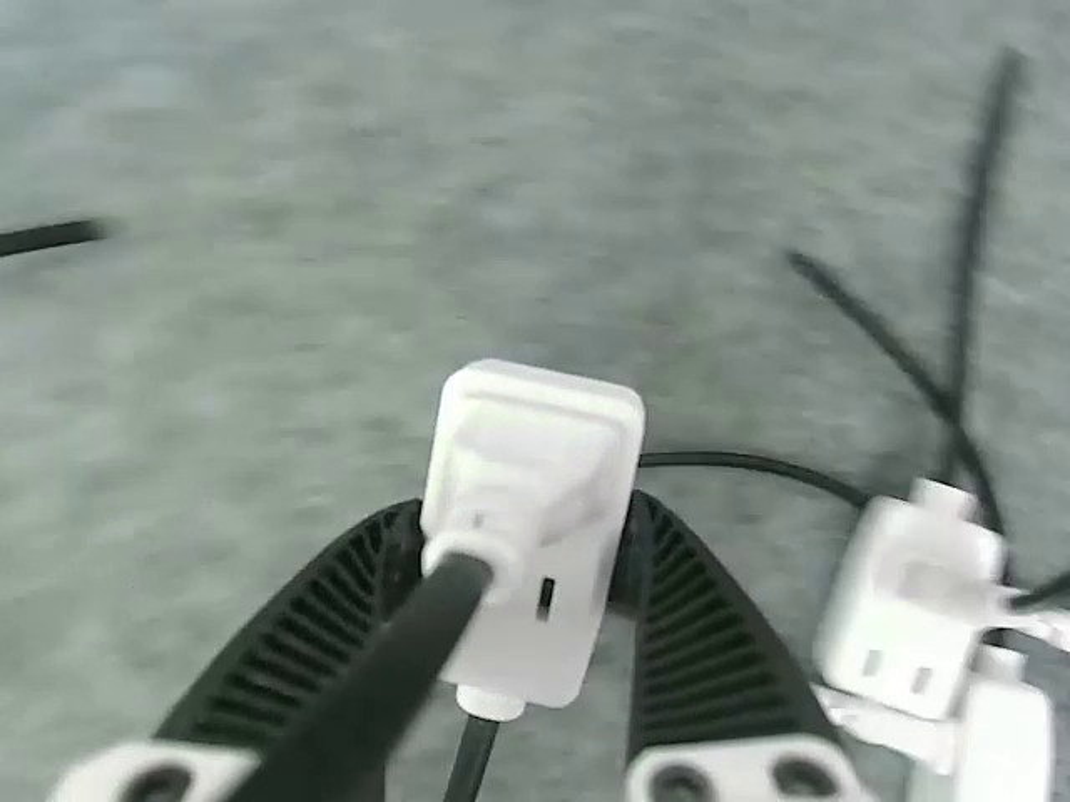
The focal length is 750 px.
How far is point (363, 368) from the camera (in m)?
0.202
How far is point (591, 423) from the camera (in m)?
0.118
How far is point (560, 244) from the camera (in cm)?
20.9
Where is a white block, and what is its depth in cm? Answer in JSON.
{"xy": [535, 441], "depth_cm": 11.7}
